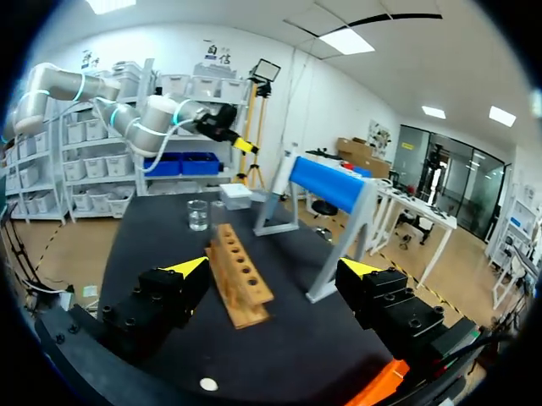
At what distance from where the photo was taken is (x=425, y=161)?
211.9cm

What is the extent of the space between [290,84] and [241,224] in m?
2.655

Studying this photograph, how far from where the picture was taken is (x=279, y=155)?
9.258 feet

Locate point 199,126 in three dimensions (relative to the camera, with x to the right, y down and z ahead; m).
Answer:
(-0.214, -0.203, 0.449)

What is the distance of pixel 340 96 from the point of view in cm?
295.7

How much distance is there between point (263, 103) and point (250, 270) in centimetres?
210.9

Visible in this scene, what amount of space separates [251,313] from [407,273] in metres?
2.020

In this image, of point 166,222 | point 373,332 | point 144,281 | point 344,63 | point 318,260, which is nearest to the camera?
point 144,281

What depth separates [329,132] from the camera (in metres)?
3.148

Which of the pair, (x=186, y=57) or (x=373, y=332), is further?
(x=186, y=57)

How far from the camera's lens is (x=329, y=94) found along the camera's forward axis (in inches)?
111.20

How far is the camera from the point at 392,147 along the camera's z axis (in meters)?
4.588

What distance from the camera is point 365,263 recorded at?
163.2 cm

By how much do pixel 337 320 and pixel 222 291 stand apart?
0.823 ft

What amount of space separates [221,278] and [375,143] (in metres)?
4.833

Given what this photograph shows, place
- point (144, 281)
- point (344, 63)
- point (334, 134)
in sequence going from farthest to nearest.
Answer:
point (334, 134), point (344, 63), point (144, 281)

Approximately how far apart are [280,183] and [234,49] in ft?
8.232

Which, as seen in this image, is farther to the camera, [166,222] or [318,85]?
[318,85]

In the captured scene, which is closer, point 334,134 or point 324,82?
point 324,82

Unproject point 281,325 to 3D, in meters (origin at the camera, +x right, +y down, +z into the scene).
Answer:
(0.013, 0.247, 0.281)

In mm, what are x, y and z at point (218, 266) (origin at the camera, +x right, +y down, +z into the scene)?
(-120, 148, 353)

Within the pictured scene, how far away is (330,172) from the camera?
371 mm

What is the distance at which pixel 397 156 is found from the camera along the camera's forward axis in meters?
4.765
